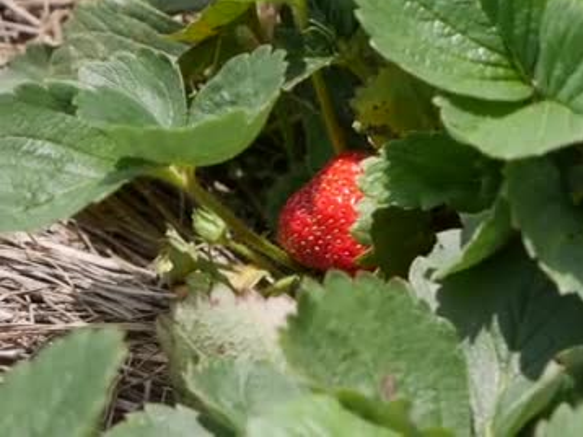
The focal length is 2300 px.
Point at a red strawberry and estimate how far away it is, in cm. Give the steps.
Position in the image: (324, 217)
Endpoints: (311, 268), (346, 152)
Span in pixels = sqrt((346 - 311)^2 + (268 - 152)^2) = 121 px
True span: about 3.4 cm
Depth = focal length * true span / span in pixels = 2300 * 3.4 / 121 = 64.6 cm
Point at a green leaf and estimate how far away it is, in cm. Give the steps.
Position in the image: (166, 113)
Endpoints: (78, 108), (274, 103)
Span in pixels = sqrt((274 - 78)^2 + (108 - 103)^2) = 196 px
True span: about 5.2 cm
Depth = focal length * true span / span in pixels = 2300 * 5.2 / 196 = 61.0 cm
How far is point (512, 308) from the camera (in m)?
0.60
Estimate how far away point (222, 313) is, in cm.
60.7
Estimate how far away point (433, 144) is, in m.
0.61
